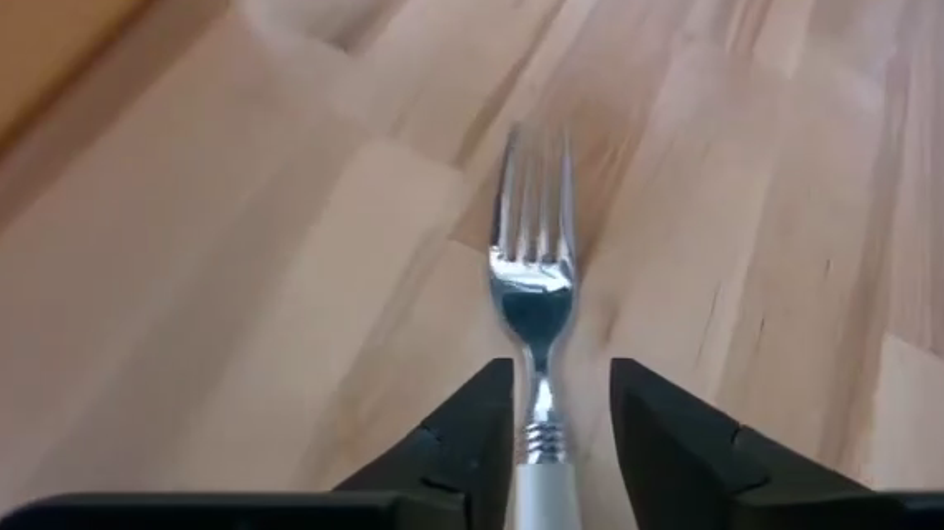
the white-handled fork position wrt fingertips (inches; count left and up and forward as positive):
(+0, +1, +2)
